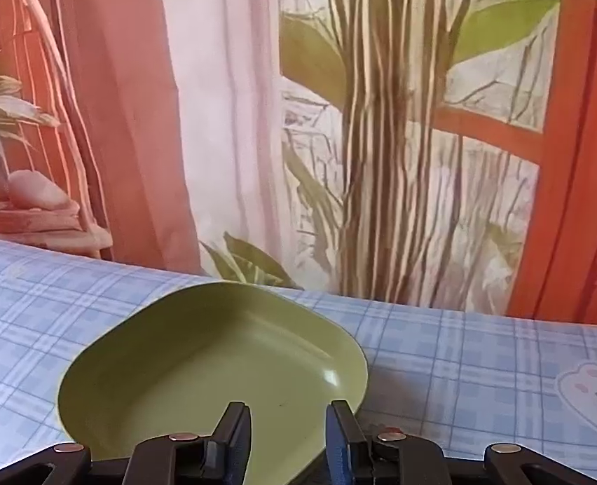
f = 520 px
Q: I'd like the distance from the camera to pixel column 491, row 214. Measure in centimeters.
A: 35.4 cm
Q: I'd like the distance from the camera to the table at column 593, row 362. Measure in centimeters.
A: 29.3 cm
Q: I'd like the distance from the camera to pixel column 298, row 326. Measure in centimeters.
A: 29.8 cm
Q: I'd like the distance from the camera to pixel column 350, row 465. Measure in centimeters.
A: 9.1 cm
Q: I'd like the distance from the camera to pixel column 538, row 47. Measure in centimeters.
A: 28.9 cm
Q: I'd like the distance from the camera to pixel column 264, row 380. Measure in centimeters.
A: 28.8 cm
